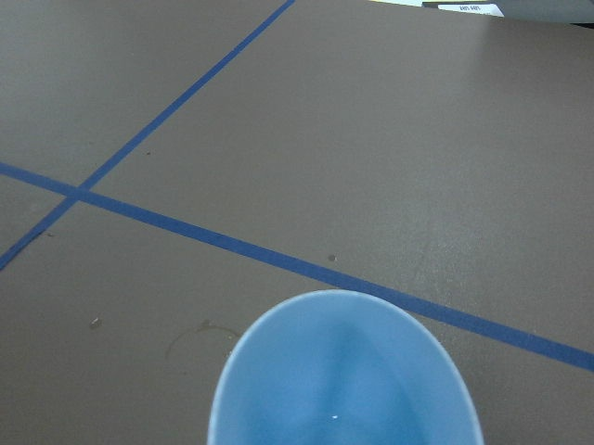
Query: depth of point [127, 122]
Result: 0.369 m.
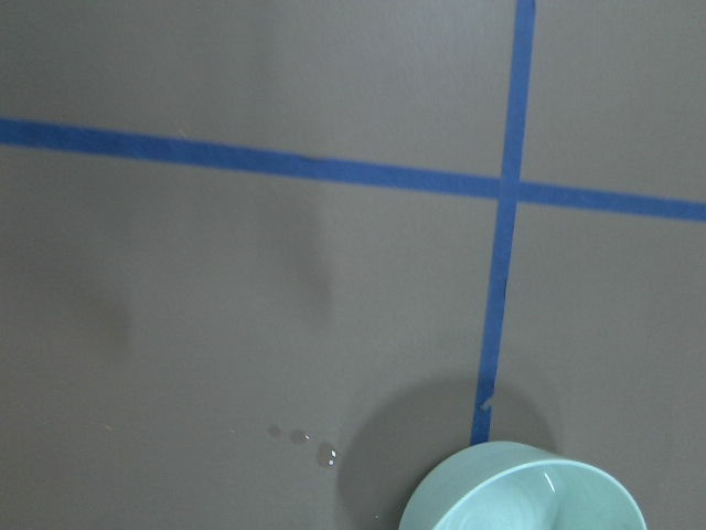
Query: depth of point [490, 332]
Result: 0.269 m.
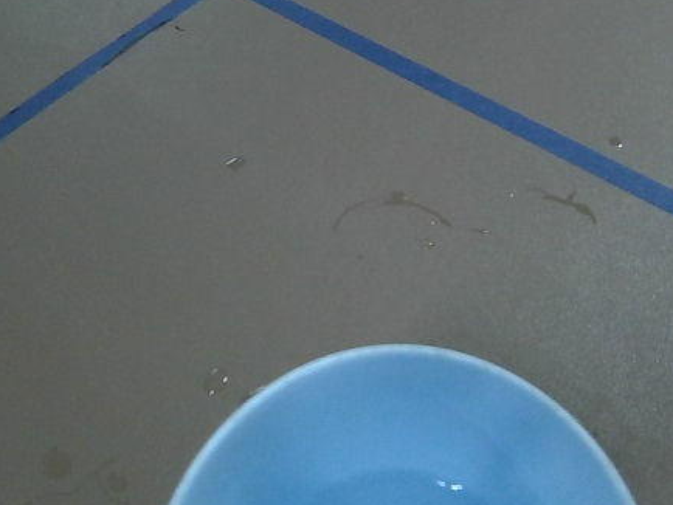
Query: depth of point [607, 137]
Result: 0.263 m.
